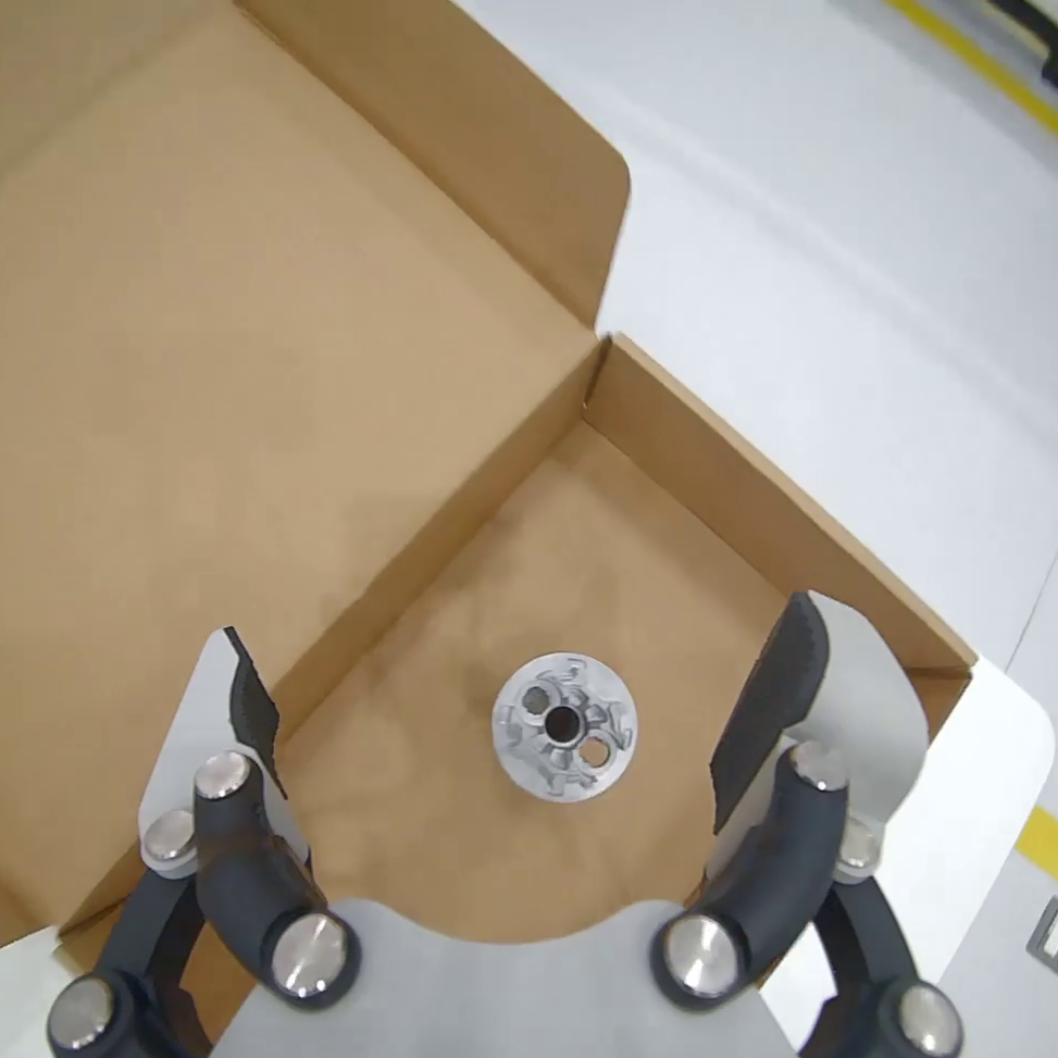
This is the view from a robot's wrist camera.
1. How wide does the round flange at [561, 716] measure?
The estimated width of the round flange at [561, 716] is 5.6 centimetres.
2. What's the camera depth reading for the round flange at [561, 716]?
From the look of it, the round flange at [561, 716] is 19.9 centimetres from the camera.
